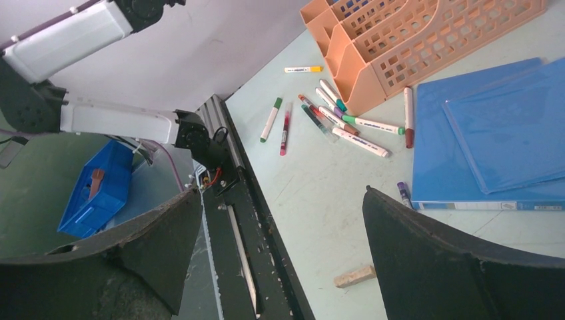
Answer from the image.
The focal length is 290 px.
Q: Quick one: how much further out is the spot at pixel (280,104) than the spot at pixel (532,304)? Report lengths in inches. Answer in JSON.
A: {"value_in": 25.0}
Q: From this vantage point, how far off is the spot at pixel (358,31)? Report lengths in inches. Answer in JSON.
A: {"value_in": 22.8}
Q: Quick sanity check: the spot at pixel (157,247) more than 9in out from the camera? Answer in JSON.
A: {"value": false}
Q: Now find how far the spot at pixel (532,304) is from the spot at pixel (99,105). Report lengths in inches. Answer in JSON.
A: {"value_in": 23.6}
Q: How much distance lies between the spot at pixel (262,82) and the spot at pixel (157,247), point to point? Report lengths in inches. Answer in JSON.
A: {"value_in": 29.1}
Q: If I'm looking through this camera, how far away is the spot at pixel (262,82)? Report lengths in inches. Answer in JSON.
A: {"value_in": 31.3}
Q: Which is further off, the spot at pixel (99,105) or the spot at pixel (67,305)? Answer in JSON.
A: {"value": "spot at pixel (99,105)"}
